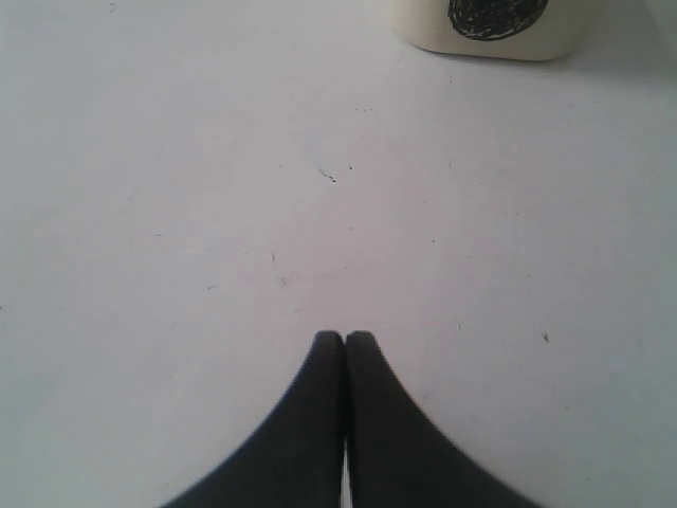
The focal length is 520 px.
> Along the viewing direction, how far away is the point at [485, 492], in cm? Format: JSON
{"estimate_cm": 6.1}
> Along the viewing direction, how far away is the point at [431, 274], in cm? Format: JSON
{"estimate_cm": 26.8}
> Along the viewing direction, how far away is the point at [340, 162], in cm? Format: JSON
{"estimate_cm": 32.1}
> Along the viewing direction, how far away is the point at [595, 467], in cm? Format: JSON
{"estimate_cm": 21.1}
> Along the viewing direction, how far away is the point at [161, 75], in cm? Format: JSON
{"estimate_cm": 37.1}
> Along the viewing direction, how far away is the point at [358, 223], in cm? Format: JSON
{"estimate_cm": 28.8}
